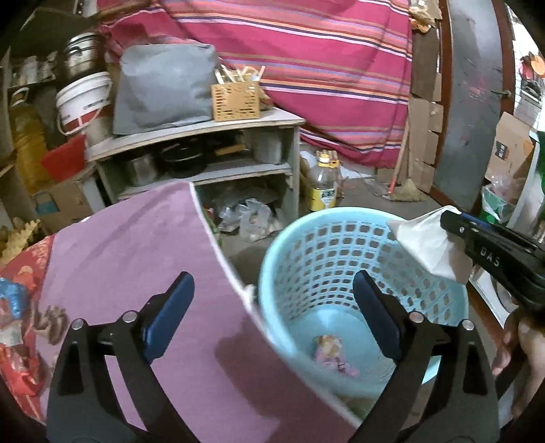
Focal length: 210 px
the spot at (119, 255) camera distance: 24.3 cm.
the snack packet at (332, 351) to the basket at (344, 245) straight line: 18.1 cm.
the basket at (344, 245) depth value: 31.8 cm.
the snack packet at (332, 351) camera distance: 28.9 cm.
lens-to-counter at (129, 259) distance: 23.8 cm.
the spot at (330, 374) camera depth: 11.7 cm.
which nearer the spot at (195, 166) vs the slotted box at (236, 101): The slotted box at (236, 101).
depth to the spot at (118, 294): 19.2 cm.
